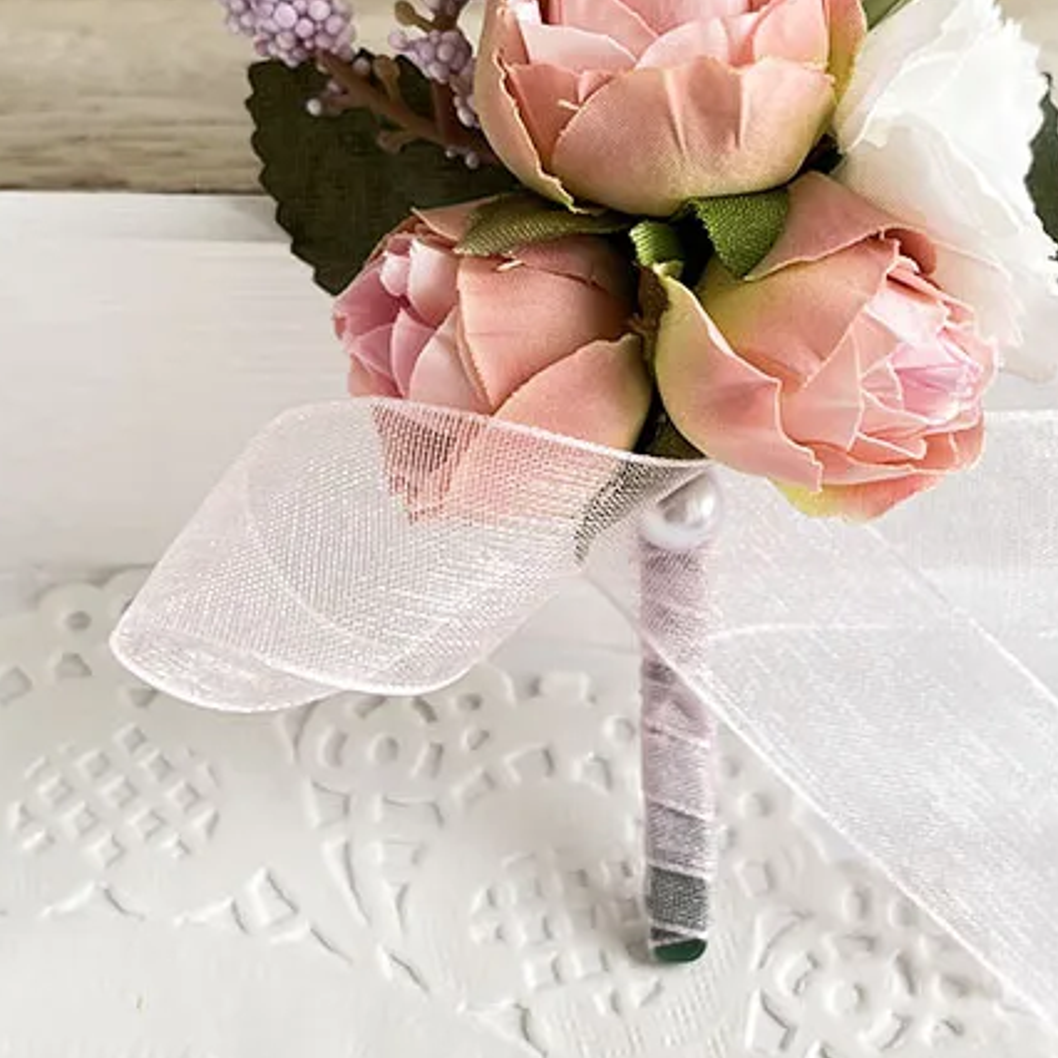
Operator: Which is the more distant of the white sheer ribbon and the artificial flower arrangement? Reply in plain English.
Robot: the white sheer ribbon
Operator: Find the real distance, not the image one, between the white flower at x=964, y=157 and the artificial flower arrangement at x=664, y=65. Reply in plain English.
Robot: Around 1.0 inches.
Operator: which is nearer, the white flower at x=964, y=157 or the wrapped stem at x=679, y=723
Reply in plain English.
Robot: The nearer one is the white flower.
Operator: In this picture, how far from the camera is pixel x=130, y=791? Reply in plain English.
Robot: Maybe 12.5 inches.
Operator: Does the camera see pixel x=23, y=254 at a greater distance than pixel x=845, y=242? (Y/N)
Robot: Y
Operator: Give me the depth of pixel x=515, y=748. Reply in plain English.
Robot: The camera is 12.8 inches from pixel x=515, y=748.
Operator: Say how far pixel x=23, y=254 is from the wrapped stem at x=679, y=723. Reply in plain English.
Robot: Looks like 3.2 inches.
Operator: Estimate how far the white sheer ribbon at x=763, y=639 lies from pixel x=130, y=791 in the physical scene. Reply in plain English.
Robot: They're about 2.9 inches apart.
